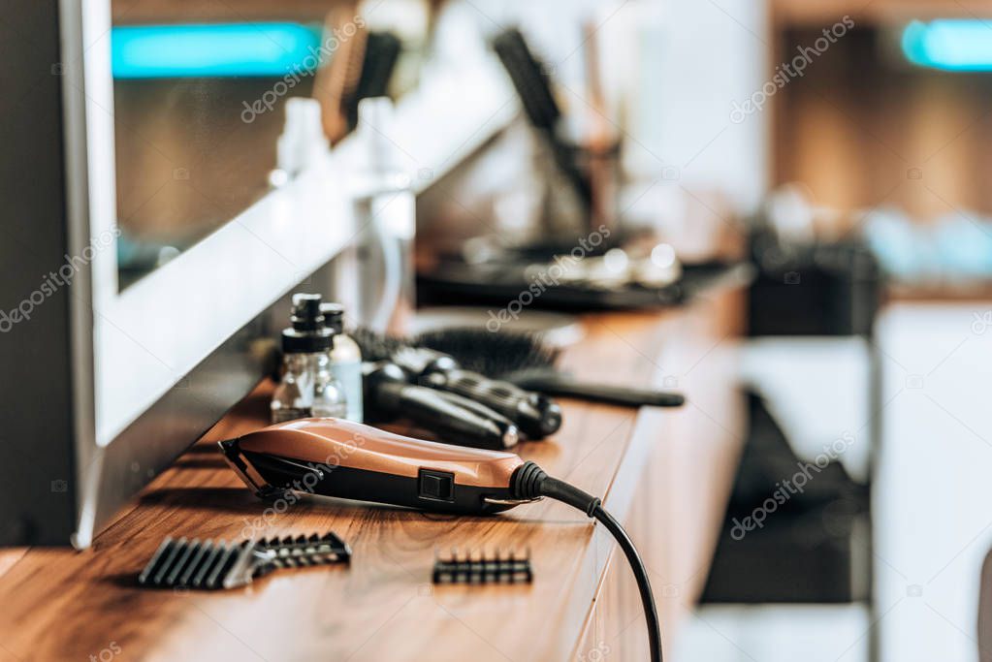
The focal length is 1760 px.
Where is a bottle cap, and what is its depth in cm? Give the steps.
Pixel: (306, 327)
Opposite edges: (306, 353), (307, 295)
Size in the image = √((307 - 306)² + (353 - 295)²) = 58 px
Physical size ≈ 3.6 cm
Depth = focal length × physical size / size in the image = 1760 × 3.6 / 58 = 109.2 cm
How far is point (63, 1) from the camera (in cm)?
89.8
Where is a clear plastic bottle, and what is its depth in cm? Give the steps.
Pixel: (307, 366)
Opposite edges: (307, 295), (307, 417)
Size in the image = 417 - 295 = 122 px
Physical size ≈ 7.7 cm
Depth = focal length × physical size / size in the image = 1760 × 7.7 / 122 = 111.1 cm
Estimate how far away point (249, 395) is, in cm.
117.5
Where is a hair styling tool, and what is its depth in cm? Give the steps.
Pixel: (533, 366)
Opposite edges: (421, 335), (681, 404)
Size in the image = √((681 - 421)² + (404 - 335)²) = 269 px
Physical size ≈ 21.0 cm
Depth = focal length × physical size / size in the image = 1760 × 21.0 / 269 = 137.4 cm
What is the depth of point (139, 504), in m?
0.99
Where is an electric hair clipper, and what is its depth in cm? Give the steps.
Pixel: (372, 466)
Opposite edges: (220, 445), (529, 498)
Size in the image = √((529 - 220)² + (498 - 445)²) = 314 px
Physical size ≈ 17.3 cm
Depth = focal length × physical size / size in the image = 1760 × 17.3 / 314 = 97.0 cm
